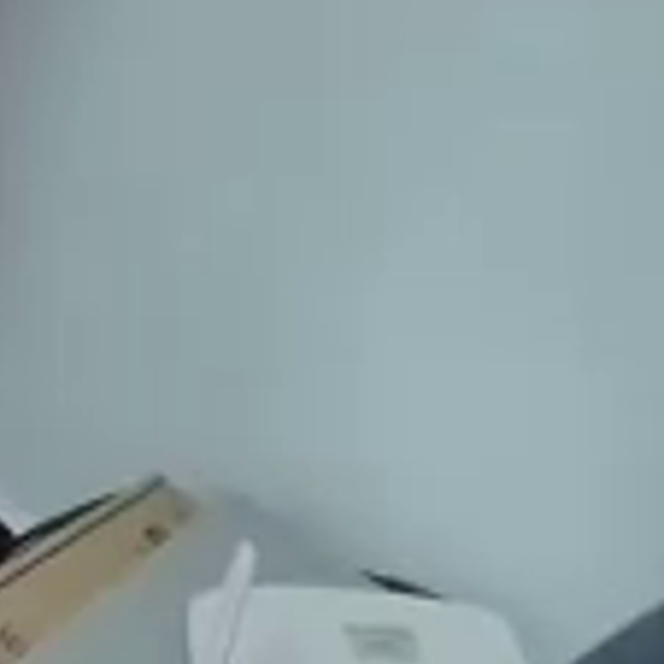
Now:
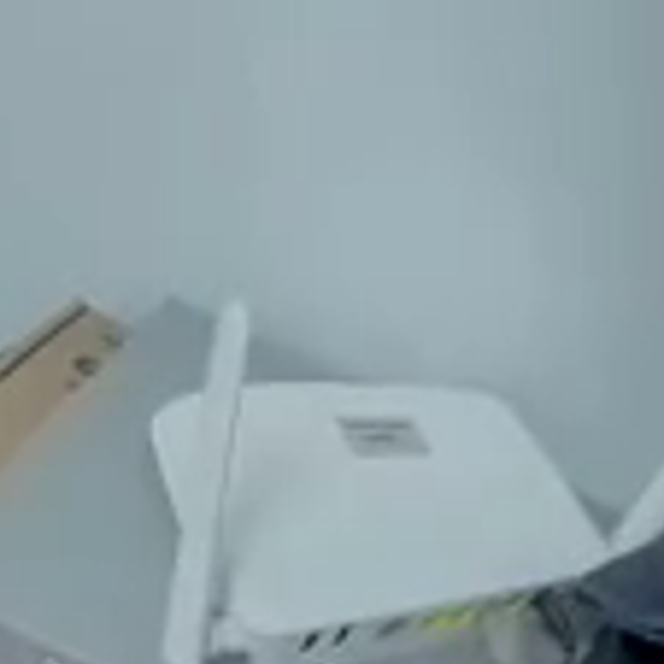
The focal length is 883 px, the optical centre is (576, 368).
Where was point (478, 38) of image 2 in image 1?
[514, 301]
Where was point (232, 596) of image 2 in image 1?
out of view
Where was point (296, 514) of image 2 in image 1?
out of view
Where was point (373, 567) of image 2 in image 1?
out of view
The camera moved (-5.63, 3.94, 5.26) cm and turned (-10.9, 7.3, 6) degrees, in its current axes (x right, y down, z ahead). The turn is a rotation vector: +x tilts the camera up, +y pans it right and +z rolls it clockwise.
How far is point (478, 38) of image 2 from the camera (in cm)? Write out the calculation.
Match in image 1: (514, 301)
Lens distortion: too large to triangulate
Estimated depth ≈ 41.1 cm
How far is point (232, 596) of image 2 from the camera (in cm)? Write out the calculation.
Match in image 1: out of view, so can't triangulate
Estimated depth ≈ 27.8 cm
